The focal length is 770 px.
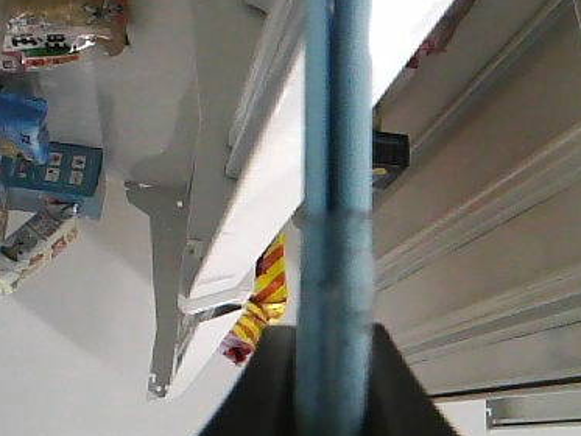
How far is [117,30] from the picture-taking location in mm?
788

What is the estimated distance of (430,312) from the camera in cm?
94.1

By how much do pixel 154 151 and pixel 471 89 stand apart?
56.7 centimetres

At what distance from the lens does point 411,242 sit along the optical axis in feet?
3.278

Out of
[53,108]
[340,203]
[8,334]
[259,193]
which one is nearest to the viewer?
[340,203]

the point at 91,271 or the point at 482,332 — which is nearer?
the point at 482,332

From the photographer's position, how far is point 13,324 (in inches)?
56.60

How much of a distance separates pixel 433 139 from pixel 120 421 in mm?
814

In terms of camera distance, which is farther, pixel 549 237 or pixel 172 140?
pixel 172 140

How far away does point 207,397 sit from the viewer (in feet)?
4.765

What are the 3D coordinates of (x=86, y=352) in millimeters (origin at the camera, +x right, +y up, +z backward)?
(-373, -247, -1444)

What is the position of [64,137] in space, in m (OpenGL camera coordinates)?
(-0.340, 0.121, -1.175)

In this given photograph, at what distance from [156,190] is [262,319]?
71.7 cm

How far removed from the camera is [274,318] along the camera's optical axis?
71.3 centimetres

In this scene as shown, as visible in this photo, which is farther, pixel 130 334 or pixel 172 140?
pixel 130 334

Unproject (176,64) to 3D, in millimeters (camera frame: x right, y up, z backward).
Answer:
(-139, 188, -939)

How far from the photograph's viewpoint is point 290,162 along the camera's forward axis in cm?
24.9

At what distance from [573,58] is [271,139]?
1.596ft

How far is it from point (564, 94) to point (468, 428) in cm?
103.1

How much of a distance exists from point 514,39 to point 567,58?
10.2 centimetres

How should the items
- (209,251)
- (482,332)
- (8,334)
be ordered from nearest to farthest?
(209,251)
(482,332)
(8,334)

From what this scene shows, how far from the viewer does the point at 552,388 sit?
0.632 m

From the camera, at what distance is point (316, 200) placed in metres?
0.093
